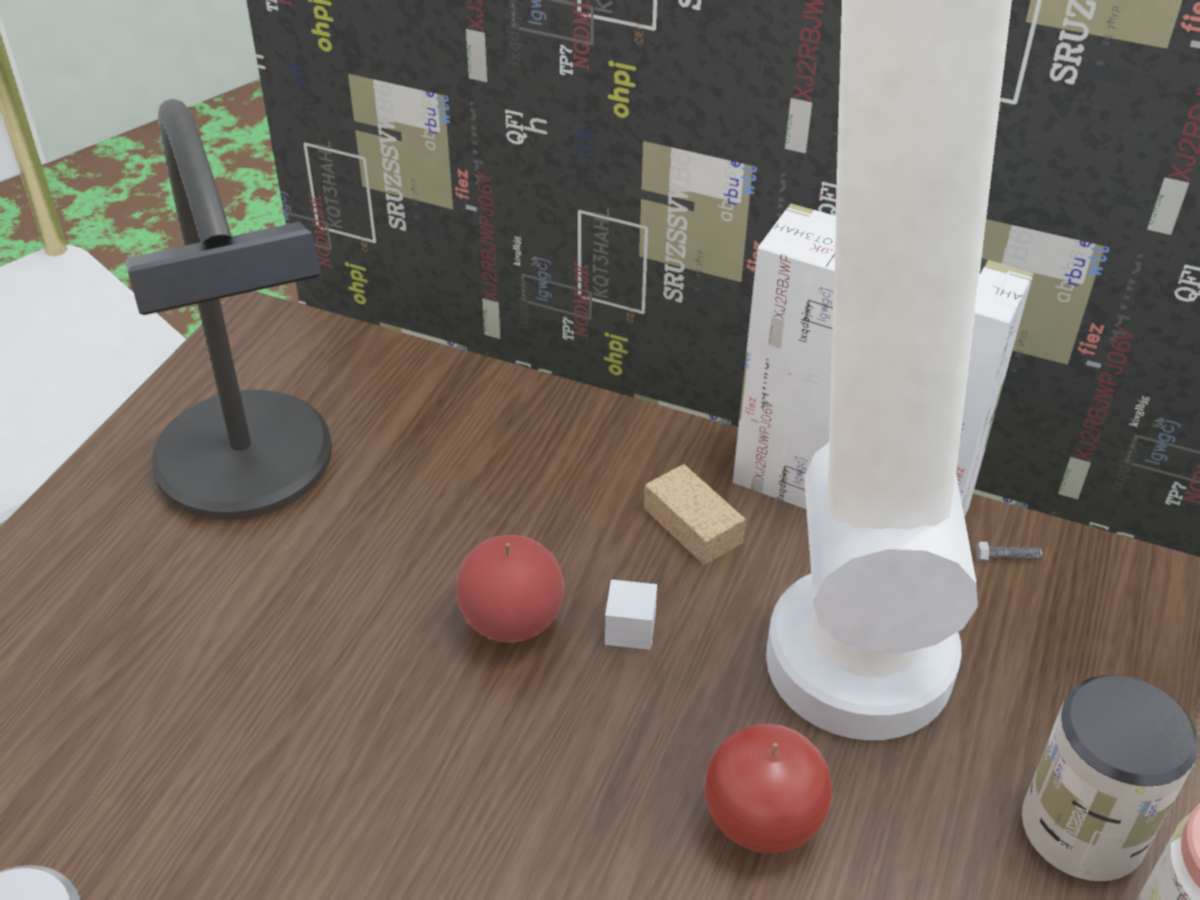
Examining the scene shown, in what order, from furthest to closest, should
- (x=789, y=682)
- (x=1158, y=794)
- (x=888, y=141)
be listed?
1. (x=789, y=682)
2. (x=1158, y=794)
3. (x=888, y=141)

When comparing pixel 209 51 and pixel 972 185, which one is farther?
pixel 209 51

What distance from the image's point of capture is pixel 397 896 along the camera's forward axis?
818 mm

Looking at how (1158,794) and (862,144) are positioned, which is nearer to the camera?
(862,144)

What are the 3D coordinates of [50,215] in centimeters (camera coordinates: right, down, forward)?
(-69.6, -29.7, 177.6)

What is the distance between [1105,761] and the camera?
76.0 cm

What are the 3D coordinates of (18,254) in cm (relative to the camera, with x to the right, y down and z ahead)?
(-107.4, -36.1, 258.8)

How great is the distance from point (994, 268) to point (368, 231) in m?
0.597

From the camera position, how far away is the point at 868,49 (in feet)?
1.994

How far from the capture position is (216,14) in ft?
9.531

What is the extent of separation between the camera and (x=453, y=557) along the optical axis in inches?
39.72

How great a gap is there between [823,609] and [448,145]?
0.551 meters

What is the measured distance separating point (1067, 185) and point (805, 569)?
324mm

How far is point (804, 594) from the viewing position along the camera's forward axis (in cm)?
94.1

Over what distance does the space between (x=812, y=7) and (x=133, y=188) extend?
6.851 ft

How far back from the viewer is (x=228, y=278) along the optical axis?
691 millimetres

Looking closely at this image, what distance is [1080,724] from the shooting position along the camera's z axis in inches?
30.60
